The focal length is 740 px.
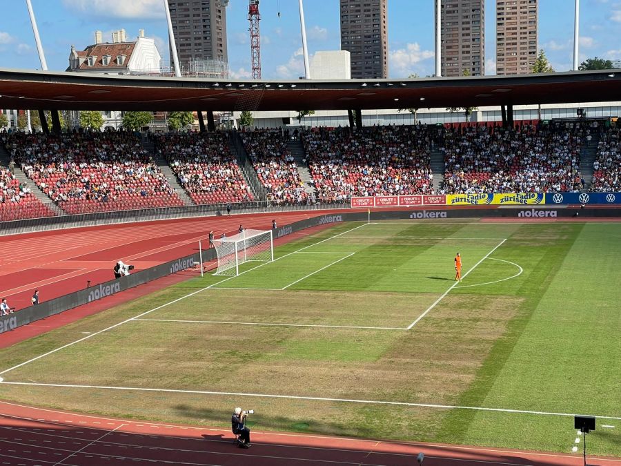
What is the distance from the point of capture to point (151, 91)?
5866cm

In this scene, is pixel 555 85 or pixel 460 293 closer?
pixel 460 293

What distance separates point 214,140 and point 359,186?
605 inches

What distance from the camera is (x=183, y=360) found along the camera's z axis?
24.6m

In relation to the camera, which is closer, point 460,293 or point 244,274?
point 460,293

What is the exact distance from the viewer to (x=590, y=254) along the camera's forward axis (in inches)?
1646

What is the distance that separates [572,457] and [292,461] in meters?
5.98

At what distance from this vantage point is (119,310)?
32188mm

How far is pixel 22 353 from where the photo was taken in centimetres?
2609

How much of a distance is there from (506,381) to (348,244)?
28.8 metres

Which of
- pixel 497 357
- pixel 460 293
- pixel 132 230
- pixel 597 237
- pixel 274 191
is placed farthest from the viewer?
pixel 274 191

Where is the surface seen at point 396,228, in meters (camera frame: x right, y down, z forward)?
(6.59, -0.32, 56.94)

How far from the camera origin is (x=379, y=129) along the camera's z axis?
3108 inches

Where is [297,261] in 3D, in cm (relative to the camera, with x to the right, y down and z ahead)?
(-75, 165, 4338)

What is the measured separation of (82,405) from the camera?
20641 mm

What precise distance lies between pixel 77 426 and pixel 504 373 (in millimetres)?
11911

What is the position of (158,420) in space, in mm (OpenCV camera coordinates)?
(-3935, 4854, 19203)

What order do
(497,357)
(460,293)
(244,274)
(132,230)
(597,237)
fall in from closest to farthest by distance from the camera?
(497,357), (460,293), (244,274), (597,237), (132,230)

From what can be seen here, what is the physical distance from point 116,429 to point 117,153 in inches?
2082

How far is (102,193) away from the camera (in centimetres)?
6209

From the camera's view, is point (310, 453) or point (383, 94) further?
point (383, 94)

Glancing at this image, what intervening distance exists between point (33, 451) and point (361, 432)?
765 cm

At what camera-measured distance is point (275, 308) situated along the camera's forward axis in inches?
1236
